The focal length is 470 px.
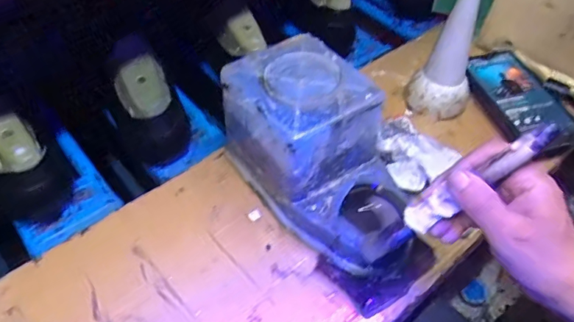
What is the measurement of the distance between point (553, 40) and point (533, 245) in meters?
0.372

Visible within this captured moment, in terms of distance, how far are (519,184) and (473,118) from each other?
23.4 centimetres

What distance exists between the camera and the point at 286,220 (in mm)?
421

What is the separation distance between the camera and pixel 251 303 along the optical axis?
384mm

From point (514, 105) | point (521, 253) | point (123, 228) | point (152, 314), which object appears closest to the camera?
point (521, 253)

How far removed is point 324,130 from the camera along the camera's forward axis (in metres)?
0.360

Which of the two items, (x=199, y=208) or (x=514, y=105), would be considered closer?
(x=199, y=208)

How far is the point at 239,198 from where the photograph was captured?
0.450m

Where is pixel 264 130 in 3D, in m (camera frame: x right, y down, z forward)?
(-0.018, -0.025, 0.378)

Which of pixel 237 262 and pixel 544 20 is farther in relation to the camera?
pixel 544 20

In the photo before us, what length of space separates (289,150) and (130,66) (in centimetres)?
21.8

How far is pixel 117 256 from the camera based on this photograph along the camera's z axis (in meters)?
0.409

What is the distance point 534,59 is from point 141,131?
0.579m

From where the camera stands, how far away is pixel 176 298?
0.386m

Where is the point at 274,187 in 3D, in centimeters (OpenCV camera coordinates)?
(-1.2, 2.4, 42.3)

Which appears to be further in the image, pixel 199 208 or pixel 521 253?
pixel 199 208

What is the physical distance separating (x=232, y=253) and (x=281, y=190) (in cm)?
7.0

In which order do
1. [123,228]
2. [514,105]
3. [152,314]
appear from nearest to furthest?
[152,314], [123,228], [514,105]

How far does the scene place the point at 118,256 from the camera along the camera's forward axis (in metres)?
0.408

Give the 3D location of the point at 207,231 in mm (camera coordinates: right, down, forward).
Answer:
(-72, 64, 427)

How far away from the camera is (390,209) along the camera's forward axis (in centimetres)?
41.1

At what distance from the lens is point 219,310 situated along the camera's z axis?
1.245ft

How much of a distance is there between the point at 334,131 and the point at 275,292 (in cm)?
14.3
